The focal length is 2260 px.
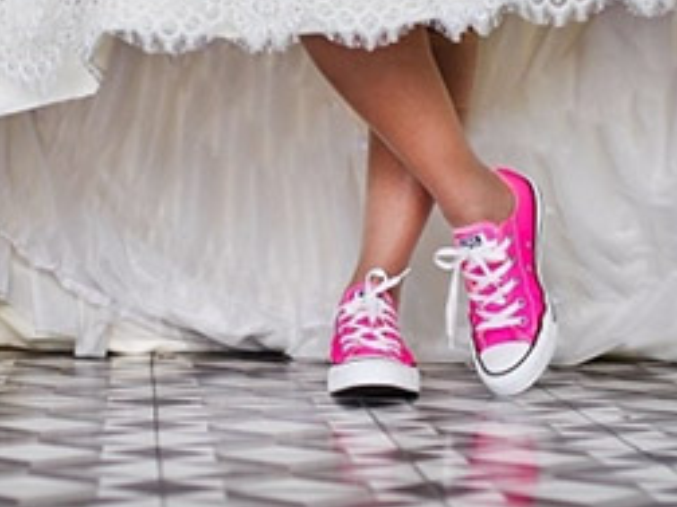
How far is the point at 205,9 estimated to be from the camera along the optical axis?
2.18 meters

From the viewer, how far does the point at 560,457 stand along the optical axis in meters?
1.82

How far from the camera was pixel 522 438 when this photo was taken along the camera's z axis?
1941 mm

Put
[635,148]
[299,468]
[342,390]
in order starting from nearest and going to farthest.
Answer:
[299,468] → [342,390] → [635,148]

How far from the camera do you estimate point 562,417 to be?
2.10m

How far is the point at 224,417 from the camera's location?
2.06 m

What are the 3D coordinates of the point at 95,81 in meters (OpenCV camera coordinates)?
(-0.25, -0.17, 2.27)

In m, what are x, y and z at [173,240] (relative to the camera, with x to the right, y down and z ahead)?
(-0.20, -0.02, 2.74)

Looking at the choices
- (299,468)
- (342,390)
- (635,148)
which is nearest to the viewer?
(299,468)

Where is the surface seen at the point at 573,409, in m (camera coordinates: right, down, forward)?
(0.22, 0.15, 2.17)

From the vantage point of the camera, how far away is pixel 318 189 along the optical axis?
273 centimetres

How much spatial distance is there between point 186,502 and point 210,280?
1173 mm

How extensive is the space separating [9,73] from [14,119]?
34 cm

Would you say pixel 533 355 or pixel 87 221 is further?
pixel 87 221

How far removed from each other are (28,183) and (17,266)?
100 mm

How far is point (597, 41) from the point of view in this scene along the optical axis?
8.59 ft

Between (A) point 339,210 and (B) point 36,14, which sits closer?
(B) point 36,14

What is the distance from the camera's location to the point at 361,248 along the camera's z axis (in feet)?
8.14

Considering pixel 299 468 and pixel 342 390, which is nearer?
pixel 299 468

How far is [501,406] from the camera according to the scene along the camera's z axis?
86.2 inches

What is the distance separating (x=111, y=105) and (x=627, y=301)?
0.65 meters

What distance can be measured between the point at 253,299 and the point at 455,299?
15.3 inches

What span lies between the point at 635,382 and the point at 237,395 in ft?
1.49
